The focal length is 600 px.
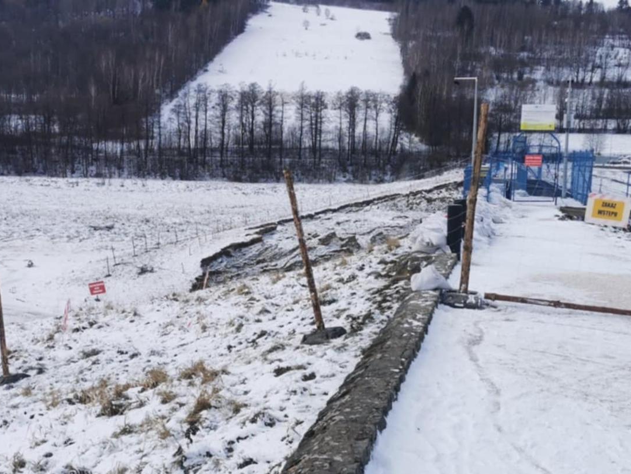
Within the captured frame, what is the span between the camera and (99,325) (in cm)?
1367

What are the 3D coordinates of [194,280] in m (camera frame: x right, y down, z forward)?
(-4.05, 1.45, 20.10)

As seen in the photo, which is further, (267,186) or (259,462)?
(267,186)

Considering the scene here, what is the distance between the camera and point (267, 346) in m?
8.70

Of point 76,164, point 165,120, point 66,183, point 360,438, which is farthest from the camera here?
point 165,120

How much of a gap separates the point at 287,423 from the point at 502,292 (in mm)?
5905

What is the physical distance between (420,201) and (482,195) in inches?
252

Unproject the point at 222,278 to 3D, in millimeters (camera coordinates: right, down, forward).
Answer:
(-3140, 1384, 20278)

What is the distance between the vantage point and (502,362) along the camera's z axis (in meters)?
7.05

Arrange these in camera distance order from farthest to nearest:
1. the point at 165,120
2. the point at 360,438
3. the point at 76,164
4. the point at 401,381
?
the point at 165,120 → the point at 76,164 → the point at 401,381 → the point at 360,438

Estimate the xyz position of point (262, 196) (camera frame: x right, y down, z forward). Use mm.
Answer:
(-3542, -2711, 40260)

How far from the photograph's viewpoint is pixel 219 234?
2596 centimetres

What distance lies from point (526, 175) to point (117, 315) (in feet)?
70.5

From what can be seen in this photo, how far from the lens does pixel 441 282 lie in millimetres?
9778

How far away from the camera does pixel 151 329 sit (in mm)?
12464

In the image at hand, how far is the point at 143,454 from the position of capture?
18.3 feet

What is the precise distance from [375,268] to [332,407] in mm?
7257

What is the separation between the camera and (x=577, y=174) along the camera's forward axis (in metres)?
28.0

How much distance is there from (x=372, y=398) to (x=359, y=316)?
12.3 ft

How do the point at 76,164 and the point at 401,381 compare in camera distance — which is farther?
the point at 76,164

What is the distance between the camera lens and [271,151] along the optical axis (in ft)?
222

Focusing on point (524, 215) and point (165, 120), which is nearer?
point (524, 215)

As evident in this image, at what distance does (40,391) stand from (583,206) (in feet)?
72.9
